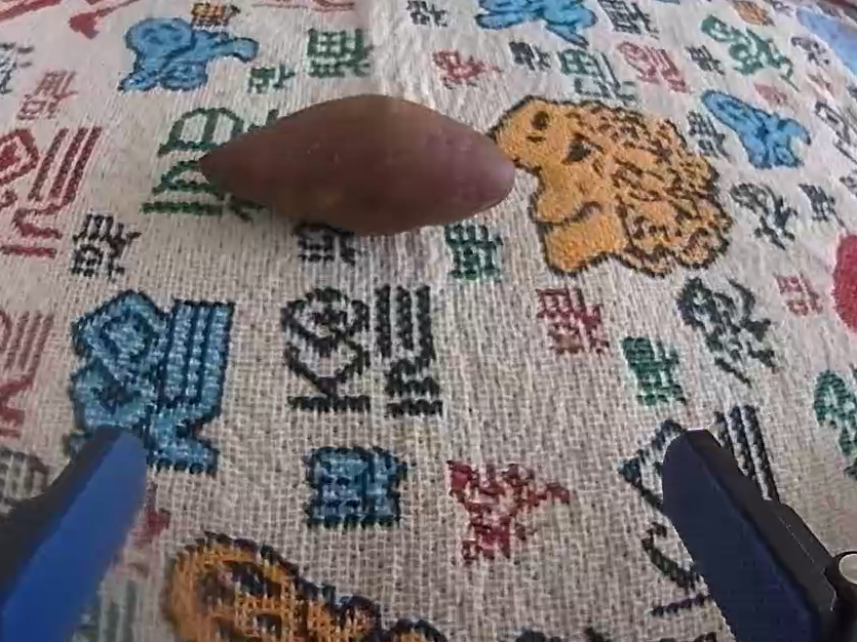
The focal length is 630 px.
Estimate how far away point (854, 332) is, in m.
0.184
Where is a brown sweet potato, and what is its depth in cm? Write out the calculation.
Position in the image: (359, 163)
Edge pixels: (199, 165), (511, 165)
Apparent size = 511 − 199 = 312 px
True size ≈ 8.9 cm
Depth = focal length × true size / apparent size = 630 × 8.9 / 312 = 18.0 cm
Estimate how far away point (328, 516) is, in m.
0.133
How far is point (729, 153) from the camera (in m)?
0.242
